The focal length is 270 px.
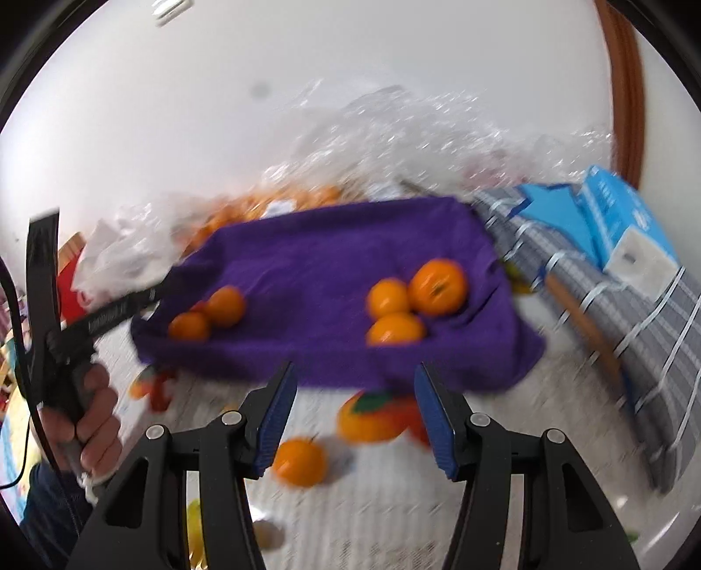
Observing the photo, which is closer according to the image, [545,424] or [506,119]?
[545,424]

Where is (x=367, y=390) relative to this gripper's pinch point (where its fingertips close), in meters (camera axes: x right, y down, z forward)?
(0.007, 0.024, 0.043)

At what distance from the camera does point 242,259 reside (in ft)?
1.09

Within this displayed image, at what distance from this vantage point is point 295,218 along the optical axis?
327 mm

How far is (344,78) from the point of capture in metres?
0.32

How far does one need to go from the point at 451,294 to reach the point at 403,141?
27.5 cm

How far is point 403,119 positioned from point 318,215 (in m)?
0.20

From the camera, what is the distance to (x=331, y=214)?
1.046 ft

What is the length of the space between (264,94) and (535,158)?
1.493 ft

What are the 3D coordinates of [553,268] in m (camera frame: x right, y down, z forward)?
(0.153, -0.024, 0.168)

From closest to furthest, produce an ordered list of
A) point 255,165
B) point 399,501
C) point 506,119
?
point 399,501
point 506,119
point 255,165

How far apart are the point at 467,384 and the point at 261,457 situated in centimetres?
13.5

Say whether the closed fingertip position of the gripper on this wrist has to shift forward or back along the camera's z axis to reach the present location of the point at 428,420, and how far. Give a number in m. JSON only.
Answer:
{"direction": "back", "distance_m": 0.046}

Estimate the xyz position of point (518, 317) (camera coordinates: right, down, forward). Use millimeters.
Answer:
(128, 15, 184)

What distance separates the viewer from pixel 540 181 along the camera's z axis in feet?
0.99

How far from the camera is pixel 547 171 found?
12.12 inches

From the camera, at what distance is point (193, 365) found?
0.20 metres

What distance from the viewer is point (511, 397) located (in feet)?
0.49

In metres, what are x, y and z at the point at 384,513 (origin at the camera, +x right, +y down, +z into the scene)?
(0.016, 0.121, 0.116)

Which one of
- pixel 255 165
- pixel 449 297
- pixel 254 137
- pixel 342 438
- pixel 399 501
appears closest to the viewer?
pixel 399 501

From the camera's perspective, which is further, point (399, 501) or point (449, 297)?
point (449, 297)

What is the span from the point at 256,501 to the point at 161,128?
63.8cm

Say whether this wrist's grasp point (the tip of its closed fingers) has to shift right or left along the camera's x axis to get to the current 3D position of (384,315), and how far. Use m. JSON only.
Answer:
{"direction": "right", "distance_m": 0.020}

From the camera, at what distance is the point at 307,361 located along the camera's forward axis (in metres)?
0.17

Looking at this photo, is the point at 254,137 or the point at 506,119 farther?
the point at 254,137

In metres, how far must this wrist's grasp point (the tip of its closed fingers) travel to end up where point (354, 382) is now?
0.05

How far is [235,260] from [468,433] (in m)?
0.34
